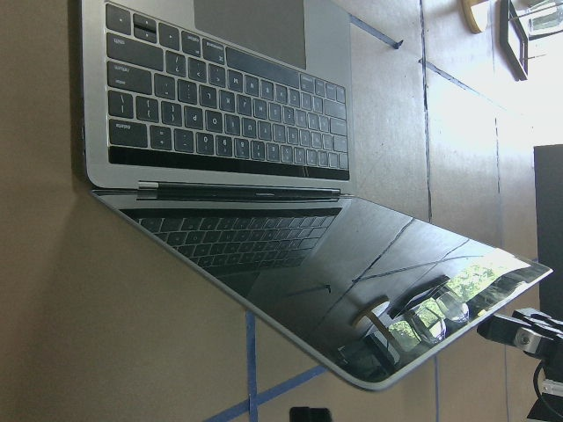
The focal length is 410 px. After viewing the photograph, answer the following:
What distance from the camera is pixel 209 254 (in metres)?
0.20

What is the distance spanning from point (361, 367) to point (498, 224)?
36.88 inches

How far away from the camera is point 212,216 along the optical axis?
262mm

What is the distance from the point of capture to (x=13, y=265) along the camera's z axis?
8.79 inches

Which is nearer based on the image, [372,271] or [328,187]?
[372,271]

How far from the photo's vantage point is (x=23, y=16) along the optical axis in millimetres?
230

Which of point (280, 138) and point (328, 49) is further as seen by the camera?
point (328, 49)

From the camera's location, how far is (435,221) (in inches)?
26.27

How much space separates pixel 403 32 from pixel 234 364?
0.52 metres

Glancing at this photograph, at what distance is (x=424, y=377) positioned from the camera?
2.025 feet

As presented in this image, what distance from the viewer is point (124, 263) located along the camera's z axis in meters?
0.27

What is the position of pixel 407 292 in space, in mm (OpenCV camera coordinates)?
(60, 38, 197)

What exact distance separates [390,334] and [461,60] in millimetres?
776

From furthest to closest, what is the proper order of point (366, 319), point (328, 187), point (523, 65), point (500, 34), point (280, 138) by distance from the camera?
point (523, 65)
point (500, 34)
point (328, 187)
point (280, 138)
point (366, 319)

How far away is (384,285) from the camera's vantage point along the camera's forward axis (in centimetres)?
19.9

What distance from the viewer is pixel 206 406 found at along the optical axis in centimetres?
31.6

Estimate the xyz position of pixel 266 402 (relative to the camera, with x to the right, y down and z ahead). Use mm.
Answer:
(-13, 169, 366)

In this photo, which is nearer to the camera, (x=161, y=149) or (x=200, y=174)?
(x=161, y=149)

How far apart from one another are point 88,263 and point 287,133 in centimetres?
21.0

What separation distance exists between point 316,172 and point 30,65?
0.26 metres

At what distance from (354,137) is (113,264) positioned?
323mm

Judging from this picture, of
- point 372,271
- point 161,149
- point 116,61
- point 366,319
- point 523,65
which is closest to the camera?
point 366,319

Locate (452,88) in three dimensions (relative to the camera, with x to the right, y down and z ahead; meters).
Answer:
(0.311, -0.228, 0.746)
